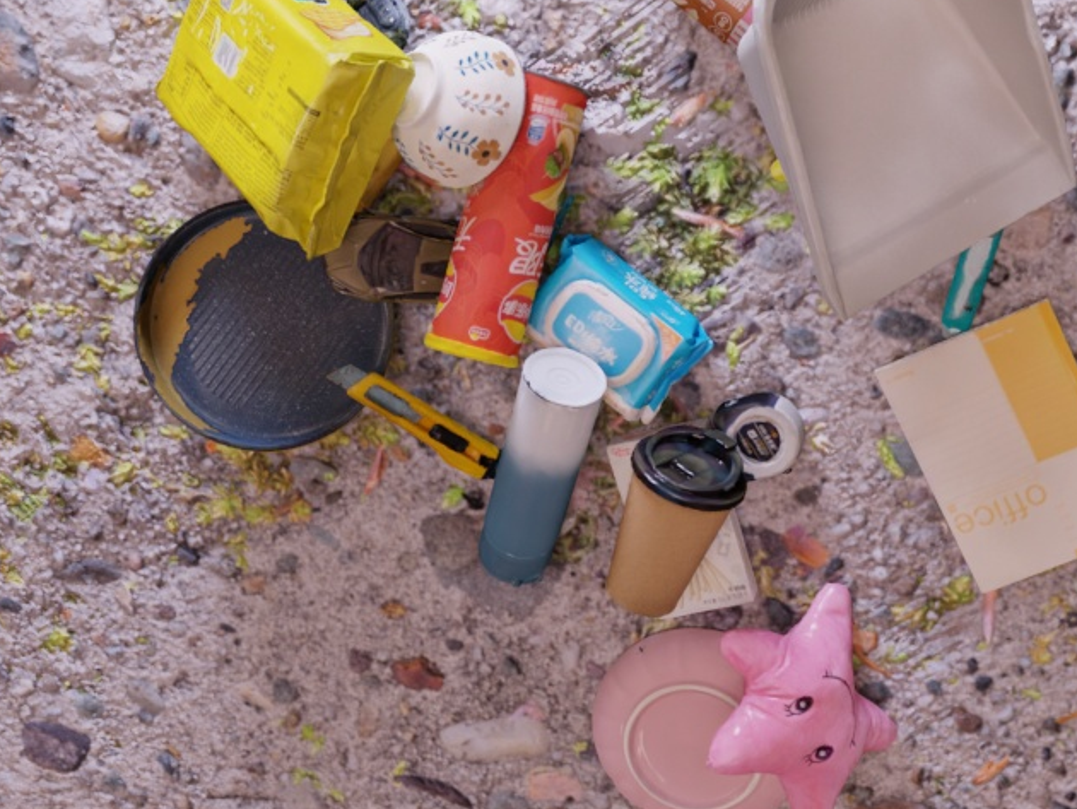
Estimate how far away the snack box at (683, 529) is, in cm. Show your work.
Opposite edges: (699, 427), (655, 618)
Actual size across the line of sight ≈ 16.0 cm
Size in pixels = √((699 - 655)² + (618 - 427)²) = 196 px
Focal length ≈ 1570 px
Distance from the camera = focal length · actual size / size in pixels = 1570 · 16.0 / 196 = 128.2 cm
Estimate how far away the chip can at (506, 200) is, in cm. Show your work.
Opposite edges: (547, 77), (470, 360)
Actual size across the line of sight ≈ 21.8 cm
Size in pixels = √((547 - 470)² + (360 - 77)²) = 293 px
Distance from the camera = focal length · actual size / size in pixels = 1570 · 21.8 / 293 = 116.8 cm
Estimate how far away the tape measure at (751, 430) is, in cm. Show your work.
Opposite edges: (708, 428), (804, 428)
Actual size across the line of sight ≈ 7.6 cm
Size in pixels = 804 - 708 = 96 px
Distance from the camera = focal length · actual size / size in pixels = 1570 · 7.6 / 96 = 124.3 cm
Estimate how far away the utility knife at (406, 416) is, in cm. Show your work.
Opposite edges: (334, 370), (495, 468)
Actual size across the line of sight ≈ 15.0 cm
Size in pixels = √((495 - 334)² + (468 - 370)²) = 188 px
Distance from the camera = focal length · actual size / size in pixels = 1570 · 15.0 / 188 = 125.3 cm
